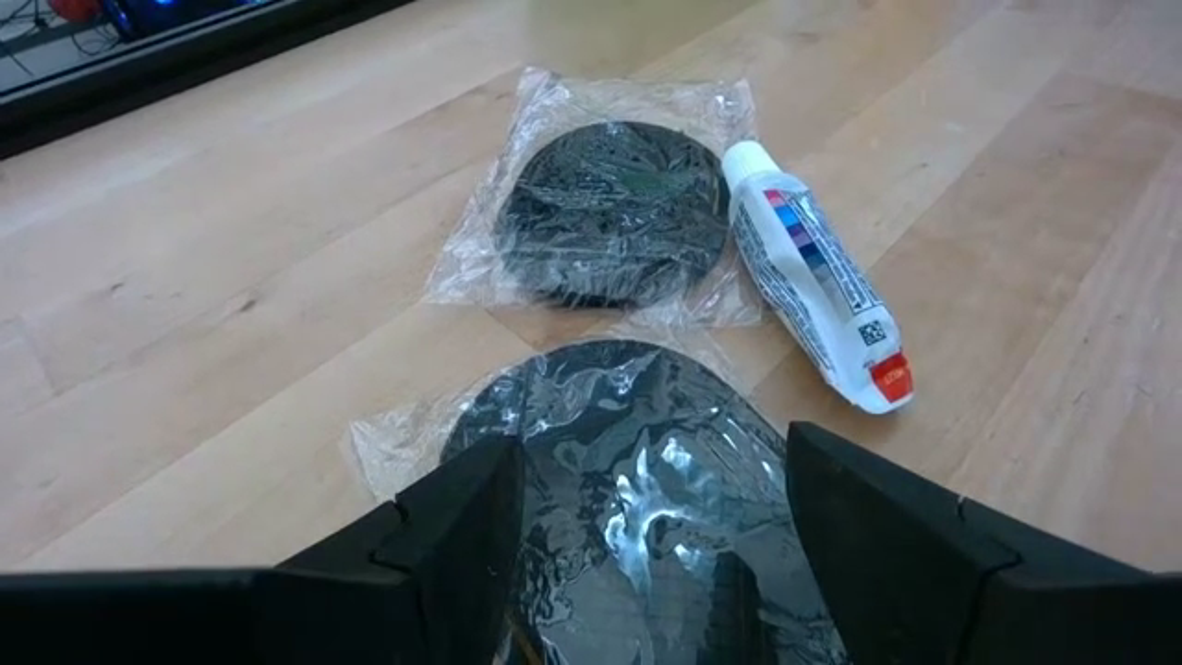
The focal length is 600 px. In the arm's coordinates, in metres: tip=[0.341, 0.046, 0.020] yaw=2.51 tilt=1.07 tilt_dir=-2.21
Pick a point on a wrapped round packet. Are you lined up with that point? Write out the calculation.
Wrapped round packet: pixel (636, 483)
Spot straight below the gripper: (645, 494)
Offset right in the picture ≈ -0.002 m
Offset up in the picture ≈ 0.002 m
Picture right, in the arm's axes = (cos(yaw), sin(yaw)) = (cos(2.51), sin(2.51)) = (-0.807, 0.590)
Picture up, in the arm's axes = (-sin(yaw), cos(yaw)) = (-0.590, -0.807)
Move = offset right · picture right + offset up · picture up = -0.002 · (-0.807, 0.590) + 0.002 · (-0.590, -0.807) = (0.000, -0.003) m
Goal = tip + move = (0.341, 0.046) + (0.000, -0.003) = (0.341, 0.043) m
Length of the move = √(0.000² + (-0.003)²) = 0.003 m
Lined up (within 0.02 m)? 0.003 < 0.02, so yes
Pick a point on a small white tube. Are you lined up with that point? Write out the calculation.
Small white tube: pixel (811, 278)
Spot straight below the gripper: (645, 494)
Offset right in the picture ≈ 0.043 m
Offset up in the picture ≈ 0.049 m
Picture right, in the arm's axes = (cos(yaw), sin(yaw)) = (cos(2.51), sin(2.51)) = (-0.807, 0.590)
Picture up, in the arm's axes = (-sin(yaw), cos(yaw)) = (-0.590, -0.807)
Move = offset right · picture right + offset up · picture up = 0.043 · (-0.807, 0.590) + 0.049 · (-0.590, -0.807) = (-0.064, -0.014) m
Goal = tip + move = (0.341, 0.046) + (-0.064, -0.014) = (0.277, 0.032) m
Length of the move = √((-0.064)² + (-0.014)²) = 0.066 m
Lined up (within 0.02 m)? 0.066 ≥ 0.02, so no
